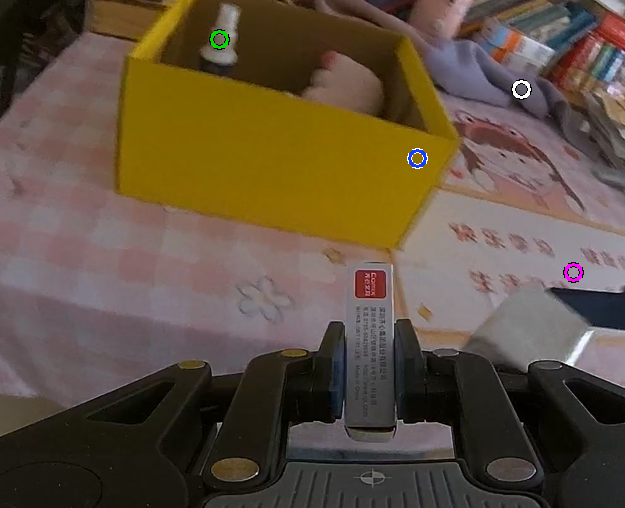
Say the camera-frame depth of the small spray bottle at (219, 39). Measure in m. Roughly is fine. 0.37
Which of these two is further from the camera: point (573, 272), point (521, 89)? point (521, 89)
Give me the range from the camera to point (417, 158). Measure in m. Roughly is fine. 0.32
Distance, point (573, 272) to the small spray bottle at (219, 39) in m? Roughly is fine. 0.44
